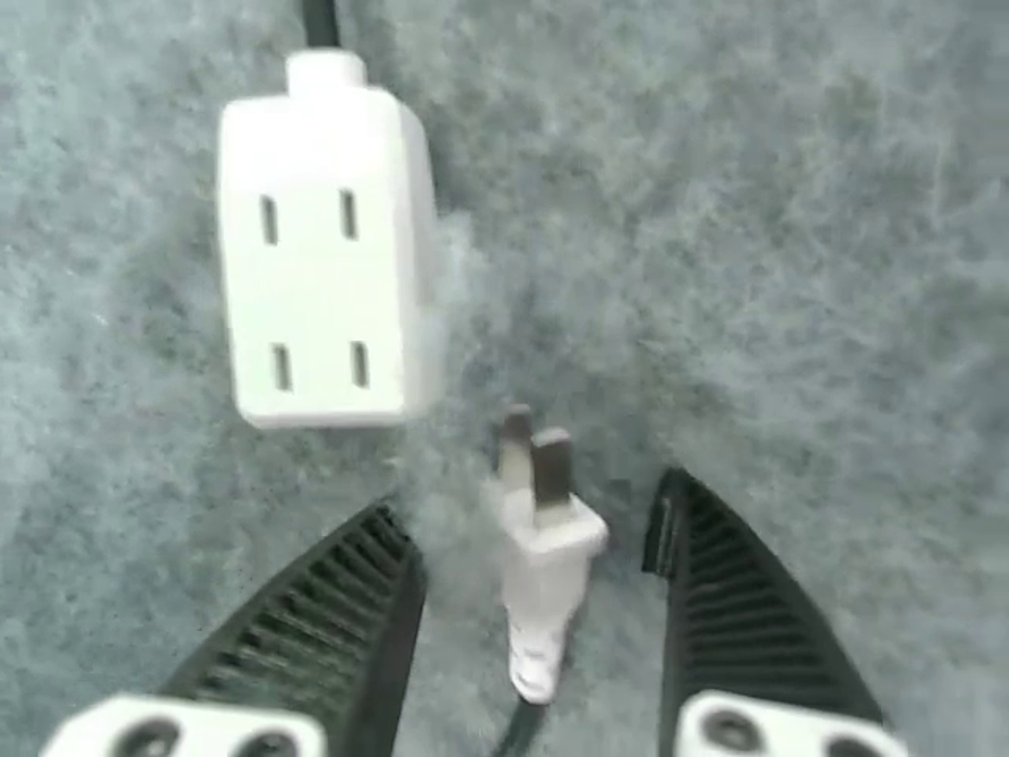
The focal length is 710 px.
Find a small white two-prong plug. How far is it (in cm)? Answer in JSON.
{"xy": [541, 555], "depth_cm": 11.1}
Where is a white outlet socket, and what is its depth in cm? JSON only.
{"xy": [325, 238], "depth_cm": 10.4}
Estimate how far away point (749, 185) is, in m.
0.113
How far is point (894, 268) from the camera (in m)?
0.111
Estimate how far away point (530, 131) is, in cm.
11.7
